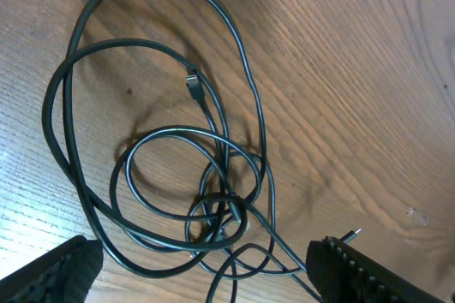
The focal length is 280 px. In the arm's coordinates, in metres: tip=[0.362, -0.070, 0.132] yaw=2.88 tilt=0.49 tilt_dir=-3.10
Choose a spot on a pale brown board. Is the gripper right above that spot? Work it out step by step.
Pale brown board: at (364, 64)
Spot straight below the gripper: (123, 149)
Gap right in the picture ≈ 0.263 m
Gap up in the picture ≈ 0.063 m
Picture right, in the arm's axes = (cos(yaw), sin(yaw)) = (cos(2.88), sin(2.88)) = (-0.966, 0.259)
Picture up, in the arm's axes = (-sin(yaw), cos(yaw)) = (-0.259, -0.966)
Move = gap right × picture right + gap up × picture up = 0.263 × (-0.966, 0.259) + 0.063 × (-0.259, -0.966) = (-0.270, 0.007) m
Goal = tip + move = (0.362, -0.070) + (-0.270, 0.007) = (0.092, -0.063) m
Distance to move = √((-0.270)² + 0.007²) = 0.270 m
Lined up (within 0.02 m)? 0.270 ≥ 0.02, so no
